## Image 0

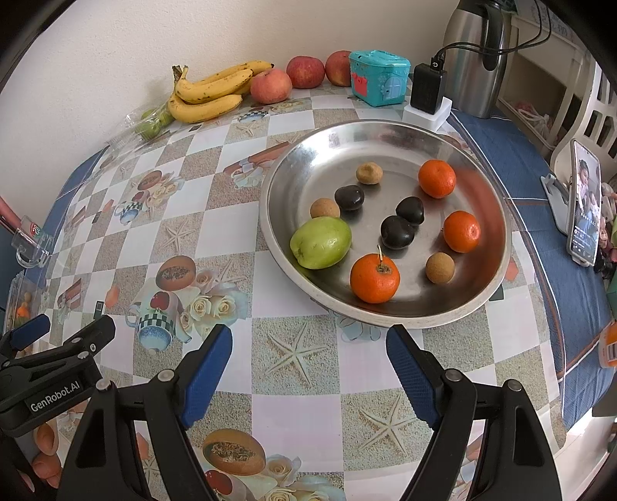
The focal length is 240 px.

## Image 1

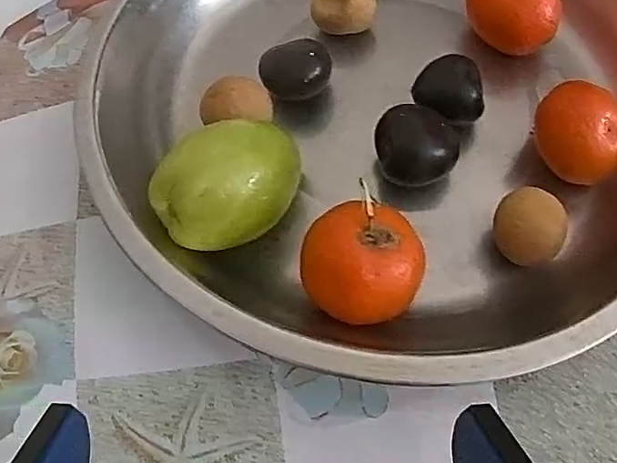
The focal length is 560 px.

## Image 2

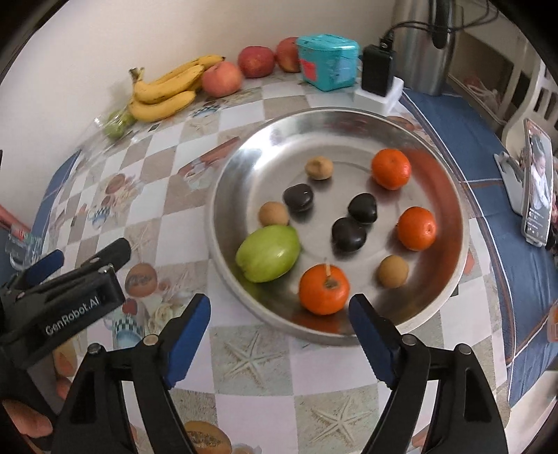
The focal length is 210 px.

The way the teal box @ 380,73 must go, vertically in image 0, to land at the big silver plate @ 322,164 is down.
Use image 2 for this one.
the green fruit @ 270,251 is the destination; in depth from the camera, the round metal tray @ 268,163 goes closer
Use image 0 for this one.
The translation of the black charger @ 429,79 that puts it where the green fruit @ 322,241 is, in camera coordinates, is 141 mm left, 215 mm down and 29 mm back.
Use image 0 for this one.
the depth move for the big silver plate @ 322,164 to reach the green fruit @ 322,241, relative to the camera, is closer
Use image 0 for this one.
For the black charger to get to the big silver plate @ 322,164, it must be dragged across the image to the left.
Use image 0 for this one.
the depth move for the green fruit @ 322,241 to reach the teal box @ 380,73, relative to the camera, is farther
